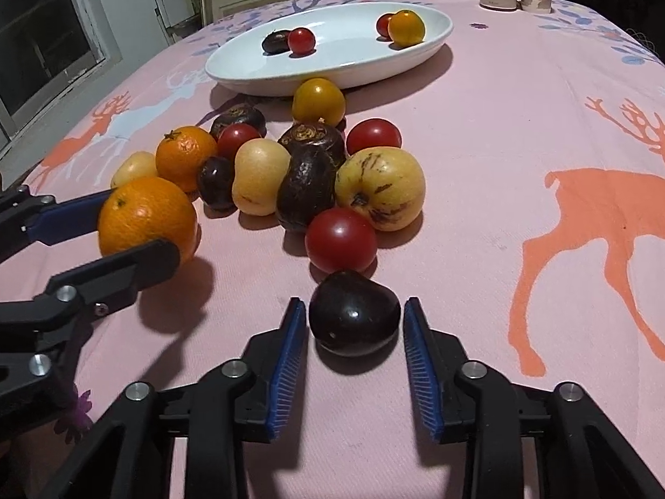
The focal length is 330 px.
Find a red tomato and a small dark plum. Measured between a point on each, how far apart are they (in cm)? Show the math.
Red tomato: pixel (341, 240), depth ≈ 13.3 cm
Small dark plum: pixel (353, 319), depth ≈ 10.4 cm
Gap across the image ≈ 2.5 cm
Depth gap = 13.3 − 10.4 = 2.9 cm
Straight-line distance = √(gap across the image² + depth gap²) = √(2.5² + 2.9²) = 3.8 cm
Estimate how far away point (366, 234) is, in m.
0.14
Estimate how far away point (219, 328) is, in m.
0.14
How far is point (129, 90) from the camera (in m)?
0.39
